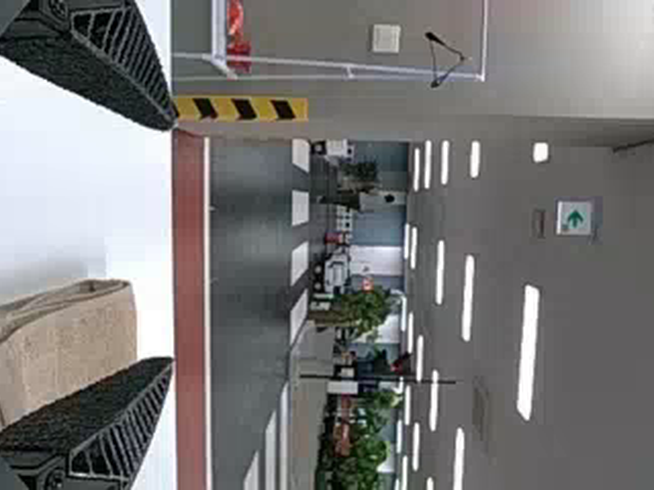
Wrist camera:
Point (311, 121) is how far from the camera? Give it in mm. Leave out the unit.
2202

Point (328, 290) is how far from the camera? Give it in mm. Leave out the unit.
9913

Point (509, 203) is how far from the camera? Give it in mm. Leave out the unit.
4844

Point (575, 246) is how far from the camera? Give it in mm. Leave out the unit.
3263

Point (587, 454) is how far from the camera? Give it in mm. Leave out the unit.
2988

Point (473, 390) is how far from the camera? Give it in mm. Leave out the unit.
6051

